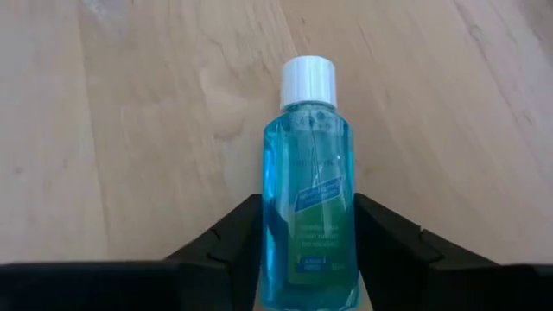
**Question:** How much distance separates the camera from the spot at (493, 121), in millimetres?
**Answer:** About 124 millimetres from the camera.

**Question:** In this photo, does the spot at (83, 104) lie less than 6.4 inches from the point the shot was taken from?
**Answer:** Yep.

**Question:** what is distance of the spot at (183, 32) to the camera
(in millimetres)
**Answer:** Roughly 121 millimetres.

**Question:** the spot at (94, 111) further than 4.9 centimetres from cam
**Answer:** Yep.

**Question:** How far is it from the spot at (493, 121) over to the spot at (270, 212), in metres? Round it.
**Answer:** About 0.11 metres apart.

